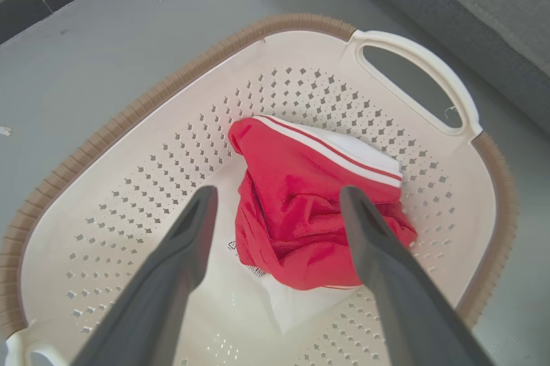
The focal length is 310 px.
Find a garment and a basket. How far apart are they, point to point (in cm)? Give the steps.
Garment: pixel (299, 210), depth: about 23.4 cm
Basket: pixel (147, 103), depth: about 18.9 cm
Difference across the image: about 12.1 cm
Depth difference = 23.4 - 18.9 = 4.5 cm
Total distance = sqrt(difference across the image^2 + depth difference^2) = sqrt(12.1^2 + 4.5^2) = 12.9 cm
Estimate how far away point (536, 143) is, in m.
0.39
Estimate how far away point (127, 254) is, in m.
0.27
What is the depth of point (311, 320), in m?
0.28
